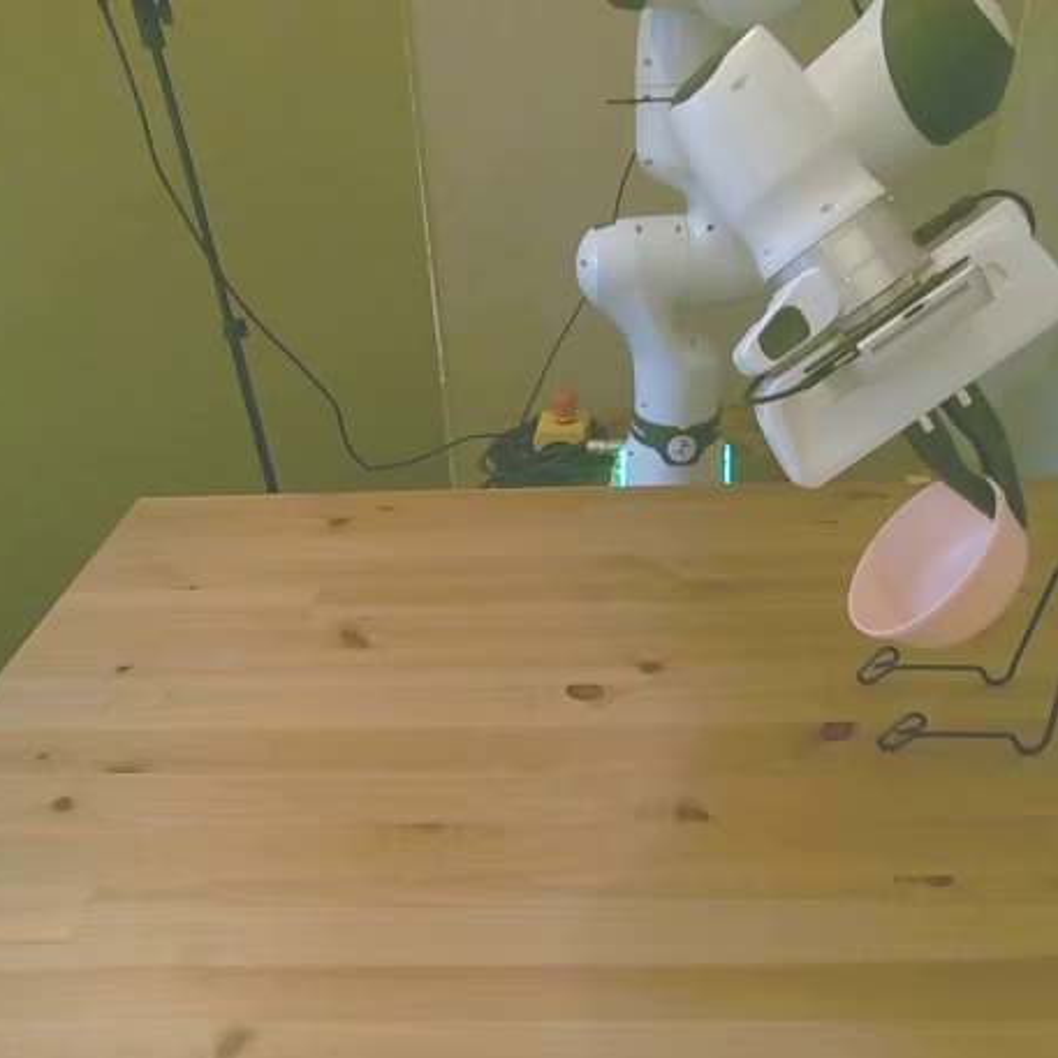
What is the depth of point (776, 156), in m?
0.53
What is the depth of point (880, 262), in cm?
53.0
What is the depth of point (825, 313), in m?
0.54
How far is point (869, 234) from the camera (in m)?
0.53
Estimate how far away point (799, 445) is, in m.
0.58
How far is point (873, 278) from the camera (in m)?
0.53
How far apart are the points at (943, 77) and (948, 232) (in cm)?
8.6
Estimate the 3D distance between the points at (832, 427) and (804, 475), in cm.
3.4
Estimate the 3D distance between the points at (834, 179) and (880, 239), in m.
0.04
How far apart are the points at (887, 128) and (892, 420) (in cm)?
17.9
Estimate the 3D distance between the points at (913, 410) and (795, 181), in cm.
15.6
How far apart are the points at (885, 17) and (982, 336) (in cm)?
19.9
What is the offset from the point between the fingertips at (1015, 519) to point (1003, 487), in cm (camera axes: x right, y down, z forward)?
-1.4, -2.0, -1.3
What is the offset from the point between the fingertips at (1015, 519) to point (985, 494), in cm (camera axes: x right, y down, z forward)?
-2.5, -1.6, -1.2
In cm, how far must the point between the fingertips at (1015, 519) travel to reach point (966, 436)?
6.6
